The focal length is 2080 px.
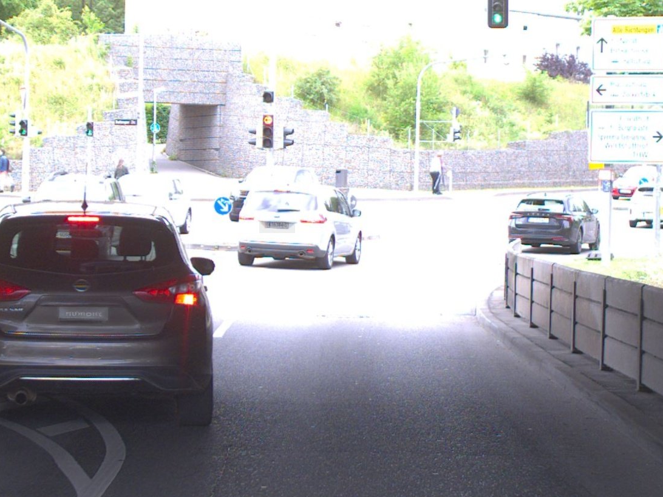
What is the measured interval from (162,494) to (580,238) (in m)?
40.0

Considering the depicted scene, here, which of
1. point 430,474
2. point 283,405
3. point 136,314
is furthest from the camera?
point 283,405

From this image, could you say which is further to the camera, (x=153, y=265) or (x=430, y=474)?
(x=153, y=265)

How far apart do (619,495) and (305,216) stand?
93.9 ft

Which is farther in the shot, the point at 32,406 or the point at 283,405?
the point at 283,405

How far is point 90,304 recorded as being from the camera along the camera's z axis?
12958 mm

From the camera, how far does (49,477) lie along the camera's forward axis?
11508 mm

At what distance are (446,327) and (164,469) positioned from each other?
14.8 meters

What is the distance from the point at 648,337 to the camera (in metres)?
16.6

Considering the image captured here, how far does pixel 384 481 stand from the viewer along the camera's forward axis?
459 inches

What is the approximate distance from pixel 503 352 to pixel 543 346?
79cm

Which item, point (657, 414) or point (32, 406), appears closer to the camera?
point (32, 406)

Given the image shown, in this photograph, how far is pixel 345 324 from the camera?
26.5 m

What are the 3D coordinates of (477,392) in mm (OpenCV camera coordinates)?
(1212, 1190, 17372)

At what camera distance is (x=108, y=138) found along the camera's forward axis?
3049 inches

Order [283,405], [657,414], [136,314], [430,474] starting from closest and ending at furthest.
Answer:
[430,474] < [136,314] < [657,414] < [283,405]

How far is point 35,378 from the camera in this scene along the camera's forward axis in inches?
506

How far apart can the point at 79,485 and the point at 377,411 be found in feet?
15.7

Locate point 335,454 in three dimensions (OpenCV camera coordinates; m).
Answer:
(0.02, 1.27, 12.89)

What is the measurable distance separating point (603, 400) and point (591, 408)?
17cm

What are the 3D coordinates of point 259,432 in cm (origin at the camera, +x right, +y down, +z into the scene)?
(-49, 124, 1406)

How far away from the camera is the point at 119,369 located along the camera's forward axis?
1291cm

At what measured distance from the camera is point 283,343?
75.3 ft
